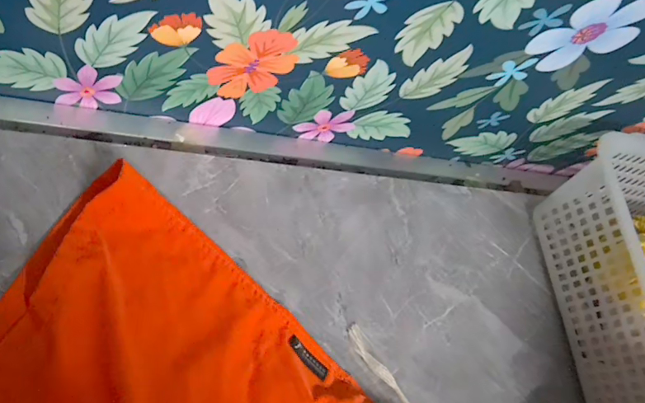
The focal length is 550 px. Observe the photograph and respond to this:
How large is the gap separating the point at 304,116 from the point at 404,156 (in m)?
0.157

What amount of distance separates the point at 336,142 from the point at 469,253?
0.171 metres

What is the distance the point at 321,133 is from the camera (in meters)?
0.597

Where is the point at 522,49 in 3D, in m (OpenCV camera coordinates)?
(0.151, -0.118, 0.552)

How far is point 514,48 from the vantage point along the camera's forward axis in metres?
0.545

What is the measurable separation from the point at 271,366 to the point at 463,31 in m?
0.292

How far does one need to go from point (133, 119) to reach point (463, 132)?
35.9 cm

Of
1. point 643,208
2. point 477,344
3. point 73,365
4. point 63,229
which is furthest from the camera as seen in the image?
point 643,208

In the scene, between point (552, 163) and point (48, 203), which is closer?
point (48, 203)

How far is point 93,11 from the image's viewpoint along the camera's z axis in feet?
1.182

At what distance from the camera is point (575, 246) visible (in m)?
0.681

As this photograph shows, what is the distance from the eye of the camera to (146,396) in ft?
1.231

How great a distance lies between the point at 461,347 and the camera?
23.74 inches

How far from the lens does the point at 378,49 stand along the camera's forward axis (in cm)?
49.6

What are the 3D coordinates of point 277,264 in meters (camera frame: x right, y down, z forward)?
(-0.043, 0.052, 0.501)

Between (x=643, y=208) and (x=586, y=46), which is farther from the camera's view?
(x=643, y=208)

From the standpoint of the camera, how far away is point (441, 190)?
0.669 meters

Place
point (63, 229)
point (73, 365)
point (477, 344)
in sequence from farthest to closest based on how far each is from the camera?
point (477, 344) > point (63, 229) > point (73, 365)

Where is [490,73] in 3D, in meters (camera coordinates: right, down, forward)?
(0.133, -0.105, 0.573)

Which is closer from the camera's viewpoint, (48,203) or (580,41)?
(48,203)

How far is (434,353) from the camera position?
57.9 cm

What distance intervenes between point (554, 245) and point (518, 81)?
0.633 ft

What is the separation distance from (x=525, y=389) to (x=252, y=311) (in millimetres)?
304
